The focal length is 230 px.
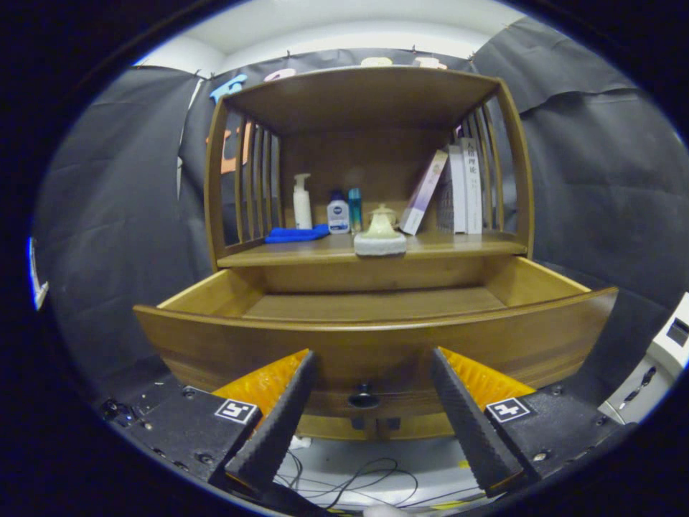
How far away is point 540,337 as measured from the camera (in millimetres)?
121

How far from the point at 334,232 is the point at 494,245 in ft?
1.399

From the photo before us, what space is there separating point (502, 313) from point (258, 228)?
54.2 cm

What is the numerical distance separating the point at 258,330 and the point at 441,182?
58.2cm

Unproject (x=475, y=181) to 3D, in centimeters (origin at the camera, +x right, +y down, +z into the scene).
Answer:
(29.3, -20.7, 43.9)

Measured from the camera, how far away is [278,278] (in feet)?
1.546

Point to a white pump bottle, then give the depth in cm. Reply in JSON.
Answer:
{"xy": [302, 202], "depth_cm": 59.5}

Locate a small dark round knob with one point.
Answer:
[364,396]

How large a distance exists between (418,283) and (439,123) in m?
0.528

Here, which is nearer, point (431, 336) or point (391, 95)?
point (431, 336)

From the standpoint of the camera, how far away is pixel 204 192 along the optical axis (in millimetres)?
336

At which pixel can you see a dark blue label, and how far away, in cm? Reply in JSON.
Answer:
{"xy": [338, 215], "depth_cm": 63.3}

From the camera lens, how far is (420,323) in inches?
5.13

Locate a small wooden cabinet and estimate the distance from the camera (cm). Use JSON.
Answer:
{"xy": [367, 179], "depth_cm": 63.2}

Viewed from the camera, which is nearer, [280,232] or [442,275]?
[442,275]

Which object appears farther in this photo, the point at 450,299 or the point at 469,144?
the point at 469,144

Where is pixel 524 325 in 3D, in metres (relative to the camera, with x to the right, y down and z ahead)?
(0.127, 0.055, 0.121)

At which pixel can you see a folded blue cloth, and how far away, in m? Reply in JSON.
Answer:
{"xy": [297, 233], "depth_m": 0.548}

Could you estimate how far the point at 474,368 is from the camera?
9.9 cm

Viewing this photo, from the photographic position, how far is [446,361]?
111 millimetres

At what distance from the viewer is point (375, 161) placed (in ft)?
2.019

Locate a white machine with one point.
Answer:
(661, 362)

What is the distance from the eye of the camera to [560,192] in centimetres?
55.6
